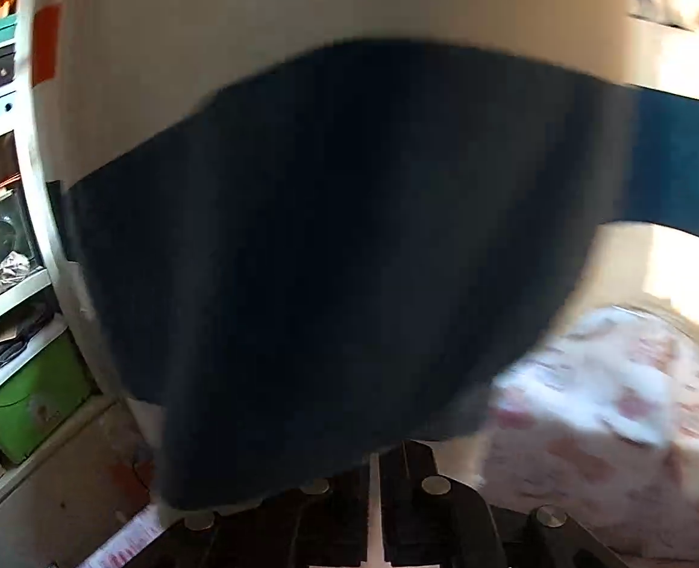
3D dist the spot at pixel (433, 494) to the spot at pixel (449, 494):
0.4 cm.
3D distance between the spot at pixel (82, 511) and the spot at pixel (643, 555):
139.0 cm.
the spot at pixel (637, 404) depth value:
16.9 cm.
the spot at pixel (433, 494) depth value:
6.9 cm.
